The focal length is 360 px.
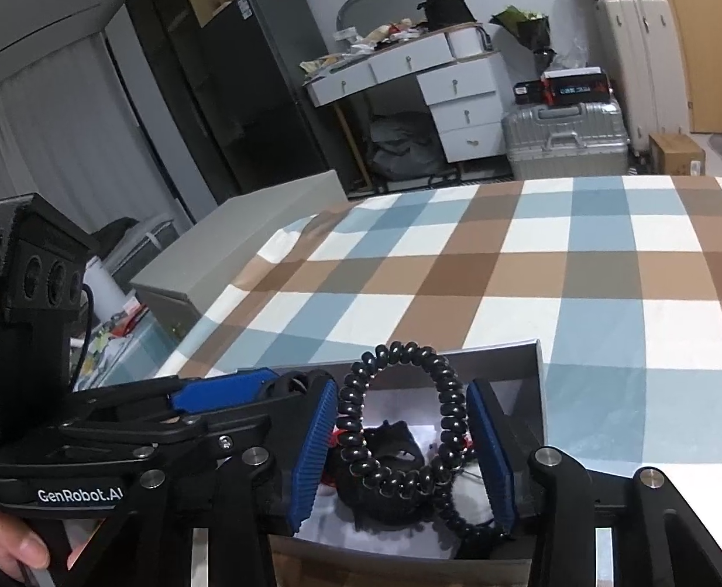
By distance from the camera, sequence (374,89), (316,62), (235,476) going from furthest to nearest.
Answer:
(374,89), (316,62), (235,476)

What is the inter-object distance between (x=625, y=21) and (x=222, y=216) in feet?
4.90

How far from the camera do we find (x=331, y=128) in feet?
6.33

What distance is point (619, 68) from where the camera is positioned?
3.020 feet

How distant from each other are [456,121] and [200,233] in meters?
1.26

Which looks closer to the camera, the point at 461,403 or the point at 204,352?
the point at 461,403

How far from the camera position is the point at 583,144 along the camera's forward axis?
1025mm

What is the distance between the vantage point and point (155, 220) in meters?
1.62

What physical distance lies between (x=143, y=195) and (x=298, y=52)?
207.2 cm

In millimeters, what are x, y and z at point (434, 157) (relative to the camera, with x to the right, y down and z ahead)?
(368, -706, 1744)

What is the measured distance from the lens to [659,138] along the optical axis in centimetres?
90.1

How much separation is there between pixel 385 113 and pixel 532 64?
3.071ft

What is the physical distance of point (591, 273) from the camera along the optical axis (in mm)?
243

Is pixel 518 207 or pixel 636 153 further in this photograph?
pixel 636 153

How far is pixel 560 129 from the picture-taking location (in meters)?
1.05

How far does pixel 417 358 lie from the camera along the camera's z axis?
0.442 feet

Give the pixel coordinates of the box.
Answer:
(532, 389)

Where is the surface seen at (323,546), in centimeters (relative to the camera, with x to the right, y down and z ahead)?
(-1.6, 9.1, 10.7)
